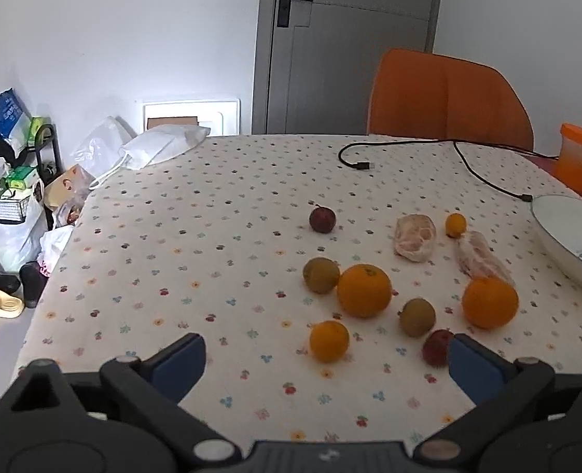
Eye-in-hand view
Guess how far the point at (x=304, y=403) is from the lens. -> 206 mm
Give the depth of the point at (x=78, y=137) relative to the camera. -> 1656 mm
The point at (x=49, y=4) or the point at (x=259, y=237): which one is farther away from the camera? -> The point at (x=49, y=4)
Along the viewing direction, how far away is the point at (x=552, y=95)? -> 1025 mm
How far is the point at (x=560, y=365) from where the picture was taken? -> 223 mm
What's the length of the vector from the point at (x=259, y=237) to the point at (x=49, y=4)? -> 1796 mm
